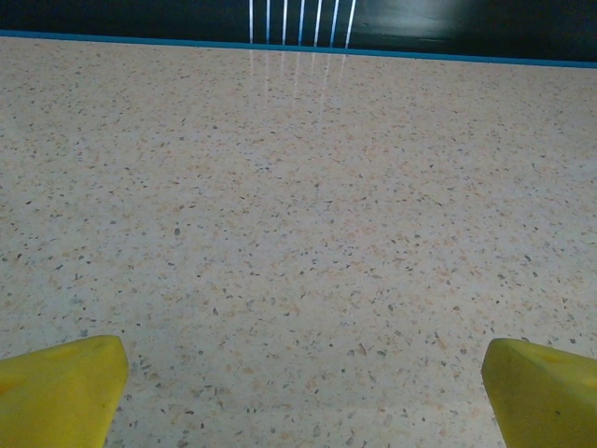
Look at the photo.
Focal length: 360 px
Where along the depth axis is the surface at (518, 145), counting from the camera, in centimetres? Roughly is fine. Don't use digits.
Thirty centimetres.
How far from the camera would you say the surface at (185, 359) is, in centimetres? Roughly is fine. Don't use digits.
Sixteen centimetres.
Work out how far the surface at (242, 338) is from the camera's viewpoint. Measure in centimetres. Roughly is fine. Don't use digits.
Seventeen centimetres.
Between the surface at (154, 127) and the surface at (518, 145), what's the distance, in centimetres? Roughly is fine. Don't use digits.
Thirty centimetres.
Tell me the distance from the camera to the surface at (529, 73). Measure in centimetres. Roughly is fine. Don't use digits.
Forty centimetres.
